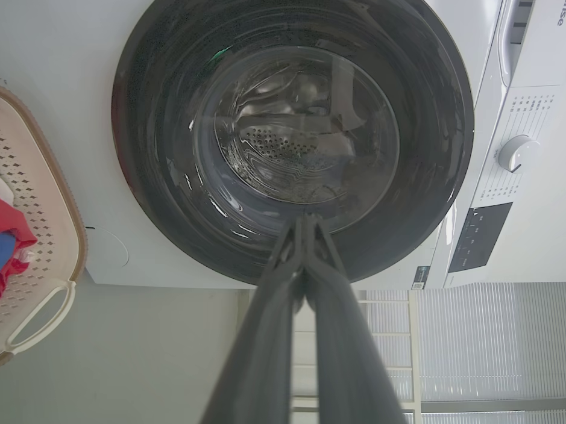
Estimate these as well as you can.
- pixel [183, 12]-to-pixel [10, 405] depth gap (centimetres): 20
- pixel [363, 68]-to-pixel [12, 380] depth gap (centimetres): 17
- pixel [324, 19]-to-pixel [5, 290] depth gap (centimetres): 13
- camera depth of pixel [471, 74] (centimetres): 36
